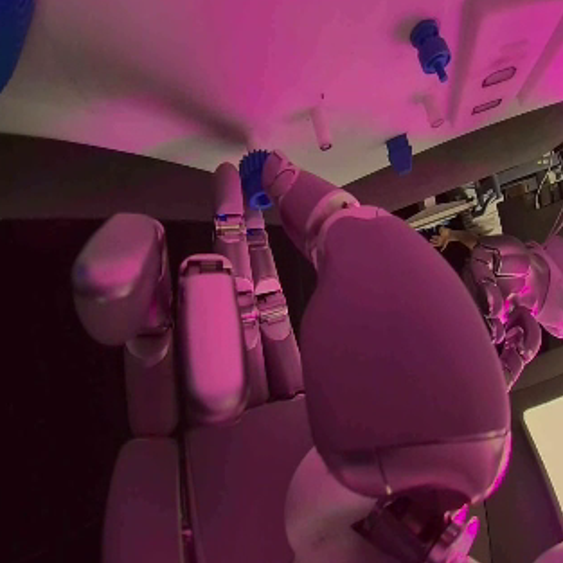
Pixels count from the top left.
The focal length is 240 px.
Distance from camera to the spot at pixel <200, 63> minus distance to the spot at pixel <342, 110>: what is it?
Close to -2.1 inches.
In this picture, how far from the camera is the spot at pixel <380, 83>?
About 4.1 inches.
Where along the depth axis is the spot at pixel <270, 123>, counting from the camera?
Around 4.9 inches.
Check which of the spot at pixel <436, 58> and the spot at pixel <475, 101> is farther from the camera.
The spot at pixel <475, 101>, it's more distant.
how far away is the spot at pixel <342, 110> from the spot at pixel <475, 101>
Somewhere around 3.8 inches.
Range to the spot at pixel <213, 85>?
The camera is 3.4 inches from the spot at pixel <213, 85>.
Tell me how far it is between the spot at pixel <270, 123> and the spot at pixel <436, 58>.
I'd say 3.5 inches.
